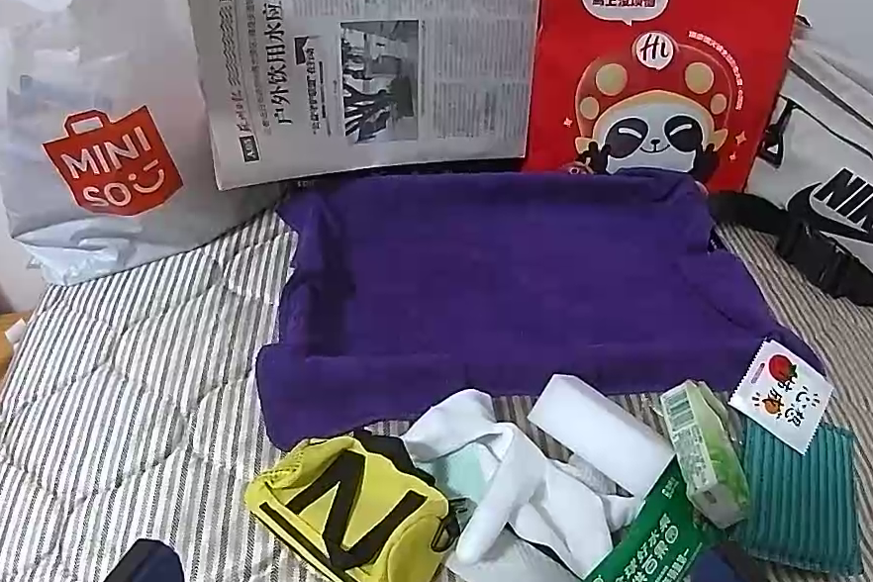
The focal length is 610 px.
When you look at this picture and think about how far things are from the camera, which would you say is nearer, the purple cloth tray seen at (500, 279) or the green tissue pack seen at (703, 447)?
green tissue pack
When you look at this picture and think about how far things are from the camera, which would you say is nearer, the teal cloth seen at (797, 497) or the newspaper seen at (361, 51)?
teal cloth
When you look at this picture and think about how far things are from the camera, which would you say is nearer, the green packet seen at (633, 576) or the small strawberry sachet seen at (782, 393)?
green packet
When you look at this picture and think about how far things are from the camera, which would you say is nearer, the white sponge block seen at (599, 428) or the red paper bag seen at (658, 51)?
white sponge block
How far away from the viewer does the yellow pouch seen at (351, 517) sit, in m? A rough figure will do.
0.31
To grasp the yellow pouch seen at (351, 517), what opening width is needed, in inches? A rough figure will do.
4
